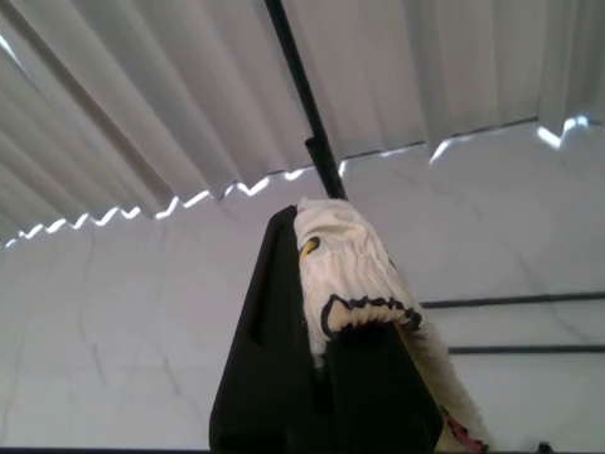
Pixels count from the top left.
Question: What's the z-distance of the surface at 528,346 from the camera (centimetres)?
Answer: About 109.9 cm

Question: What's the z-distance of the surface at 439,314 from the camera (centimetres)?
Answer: About 122.2 cm

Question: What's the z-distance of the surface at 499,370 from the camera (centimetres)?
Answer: About 108.7 cm

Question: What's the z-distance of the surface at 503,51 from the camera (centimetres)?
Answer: About 128.3 cm

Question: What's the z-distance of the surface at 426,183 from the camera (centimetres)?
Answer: About 151.6 cm

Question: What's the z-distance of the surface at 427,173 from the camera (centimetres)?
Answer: About 153.5 cm

